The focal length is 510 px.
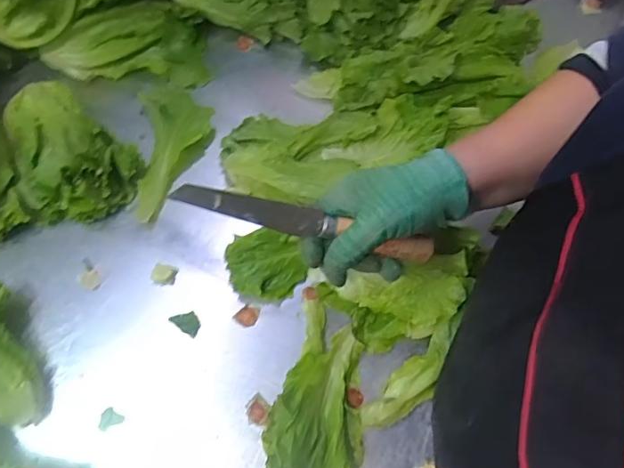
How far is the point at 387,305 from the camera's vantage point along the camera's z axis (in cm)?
48.1

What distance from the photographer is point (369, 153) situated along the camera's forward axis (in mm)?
531

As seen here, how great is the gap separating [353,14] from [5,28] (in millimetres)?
366

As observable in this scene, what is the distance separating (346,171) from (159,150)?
0.672ft

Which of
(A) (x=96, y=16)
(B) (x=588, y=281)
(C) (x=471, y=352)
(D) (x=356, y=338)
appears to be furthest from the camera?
(A) (x=96, y=16)

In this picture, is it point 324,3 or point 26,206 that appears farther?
point 324,3

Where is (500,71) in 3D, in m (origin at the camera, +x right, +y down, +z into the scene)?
(0.210, -0.182, 0.571)

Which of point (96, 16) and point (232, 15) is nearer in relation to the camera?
point (96, 16)

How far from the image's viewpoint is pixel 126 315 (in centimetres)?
48.9

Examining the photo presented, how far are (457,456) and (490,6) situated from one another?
0.555m

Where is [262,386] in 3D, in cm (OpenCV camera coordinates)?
(-4.6, 13.9, 47.0)

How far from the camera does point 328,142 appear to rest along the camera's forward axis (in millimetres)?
525

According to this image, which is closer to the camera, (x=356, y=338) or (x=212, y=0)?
(x=356, y=338)

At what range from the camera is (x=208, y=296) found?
1.655 ft

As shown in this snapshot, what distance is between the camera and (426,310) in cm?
47.2

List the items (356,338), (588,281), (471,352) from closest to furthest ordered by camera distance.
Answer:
(588,281), (471,352), (356,338)

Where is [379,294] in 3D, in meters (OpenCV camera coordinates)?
(0.063, 0.057, 0.483)

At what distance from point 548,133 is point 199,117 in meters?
0.341

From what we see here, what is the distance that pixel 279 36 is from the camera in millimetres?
615

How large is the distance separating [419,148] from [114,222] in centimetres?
32.4

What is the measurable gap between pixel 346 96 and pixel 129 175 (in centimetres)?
24.5

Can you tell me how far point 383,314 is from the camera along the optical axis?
18.97 inches

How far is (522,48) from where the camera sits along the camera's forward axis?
0.554 metres
